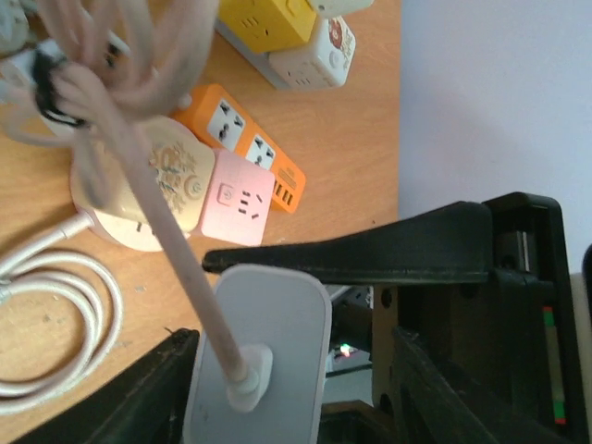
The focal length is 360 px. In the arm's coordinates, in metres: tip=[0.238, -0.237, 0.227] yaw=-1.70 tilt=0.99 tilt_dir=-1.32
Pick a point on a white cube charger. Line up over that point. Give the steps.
White cube charger: at (317, 65)
Where the gripper would land: (17, 246)
Offset right in the image ~ 0.211 m
Offset up in the image ~ 0.139 m
Image right, in the arm's axes = (cos(yaw), sin(yaw)) = (cos(-1.70), sin(-1.70)) = (-0.129, -0.992)
Image up, in the arm's axes = (-sin(yaw), cos(yaw)) = (0.992, -0.129)
Move = offset right * image right + offset up * image up = 0.211 * (-0.129, -0.992) + 0.139 * (0.992, -0.129) = (0.111, -0.227) m
Goal = tip + move = (0.238, -0.237) + (0.111, -0.227) = (0.349, -0.464) m
Distance to move = sqrt(0.111**2 + (-0.227)**2) = 0.253 m
Already lined up (within 0.02 m)? 0.253 >= 0.02, so no
